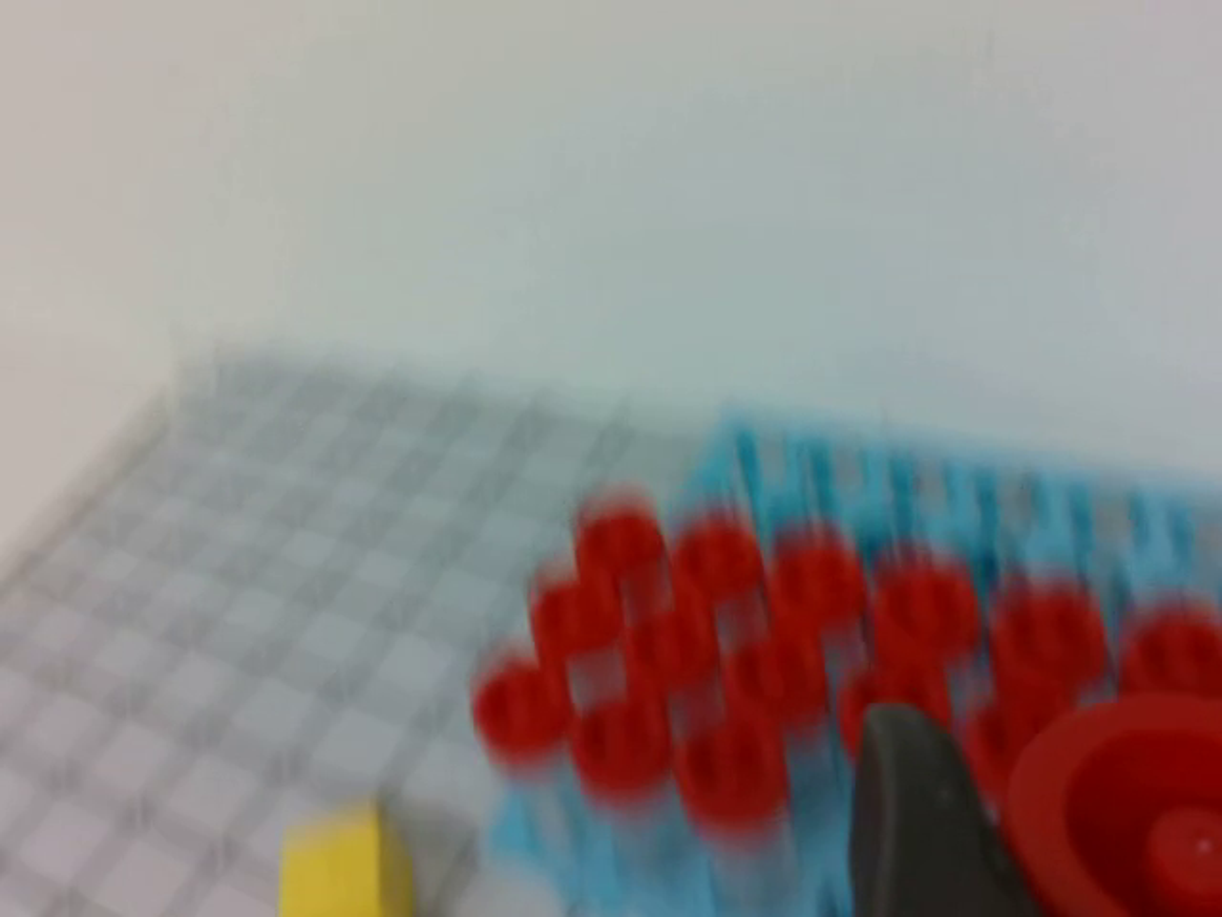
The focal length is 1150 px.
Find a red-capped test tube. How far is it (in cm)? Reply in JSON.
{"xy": [732, 765], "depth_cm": 29.3}
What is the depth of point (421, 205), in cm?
53.5
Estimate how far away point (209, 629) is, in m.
0.52
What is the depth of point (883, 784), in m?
0.10
